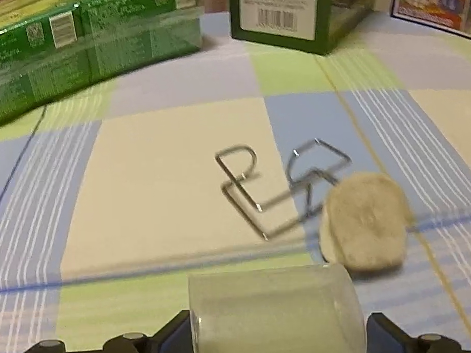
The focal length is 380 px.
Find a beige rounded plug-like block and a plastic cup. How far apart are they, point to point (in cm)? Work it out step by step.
Beige rounded plug-like block: pixel (366, 213), depth ≈ 19.6 cm
Plastic cup: pixel (281, 322), depth ≈ 15.2 cm
Difference across the image ≈ 6.3 cm
Depth difference = 19.6 - 15.2 = 4.4 cm
Total distance = sqrt(difference across the image^2 + depth difference^2) = sqrt(6.3^2 + 4.4^2) = 7.7 cm
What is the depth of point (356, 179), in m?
0.197
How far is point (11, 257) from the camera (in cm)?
20.1
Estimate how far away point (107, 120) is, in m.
0.305
